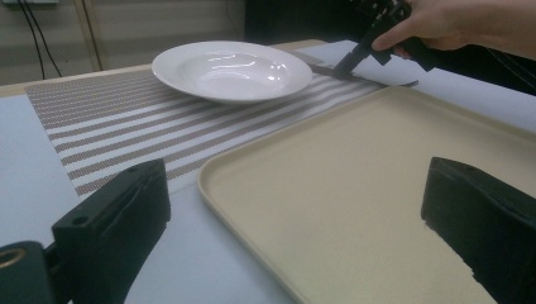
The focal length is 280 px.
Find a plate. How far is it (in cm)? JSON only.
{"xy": [230, 70], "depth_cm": 42.9}
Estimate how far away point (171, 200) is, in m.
0.215
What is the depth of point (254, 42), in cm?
156.4
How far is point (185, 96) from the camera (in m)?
0.357
